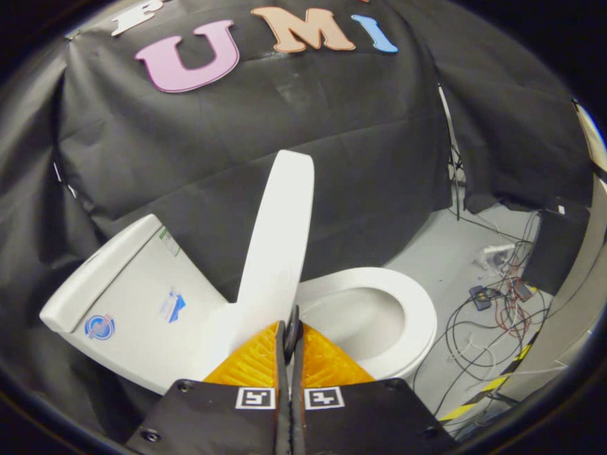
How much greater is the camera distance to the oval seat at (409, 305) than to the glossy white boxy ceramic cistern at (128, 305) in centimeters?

10.9 cm.

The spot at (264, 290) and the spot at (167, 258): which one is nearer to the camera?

The spot at (264, 290).

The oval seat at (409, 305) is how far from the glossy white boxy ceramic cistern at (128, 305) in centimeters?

47.4 cm.

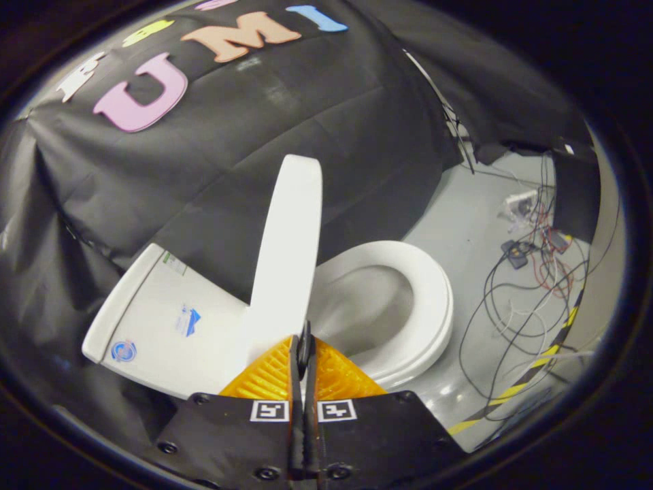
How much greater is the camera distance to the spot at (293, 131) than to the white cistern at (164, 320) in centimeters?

29.5 cm.

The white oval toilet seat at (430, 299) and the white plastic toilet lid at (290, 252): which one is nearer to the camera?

The white plastic toilet lid.

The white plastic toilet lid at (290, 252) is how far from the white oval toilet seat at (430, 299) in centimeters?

25.2 cm.

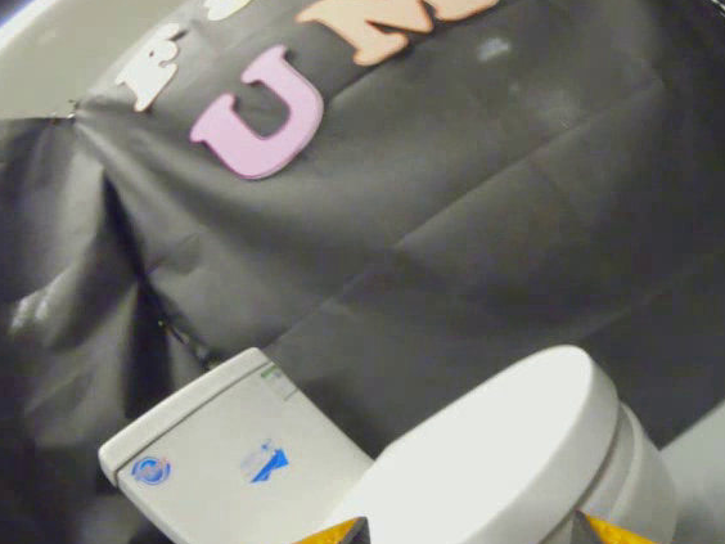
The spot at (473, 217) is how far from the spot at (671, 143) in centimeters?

43.3 cm.

